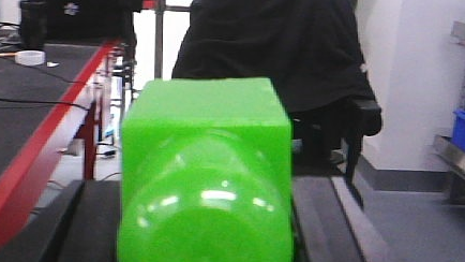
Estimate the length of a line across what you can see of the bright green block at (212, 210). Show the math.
Real size ≈ 2.7 cm
Edges: (123, 210), (289, 210)
Size in pixels = 289 − 123 = 166 px
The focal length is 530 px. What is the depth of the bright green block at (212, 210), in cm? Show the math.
Depth = focal length × real size ÷ size in pixels = 530 × 2.7 ÷ 166 = 8.6 cm
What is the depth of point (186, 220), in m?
0.080
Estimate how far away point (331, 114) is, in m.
1.757
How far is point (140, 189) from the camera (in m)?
0.086
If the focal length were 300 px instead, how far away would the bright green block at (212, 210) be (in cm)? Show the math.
Depth = focal length × real size ÷ size in pixels = 300 × 2.7 ÷ 166 = 4.9 cm
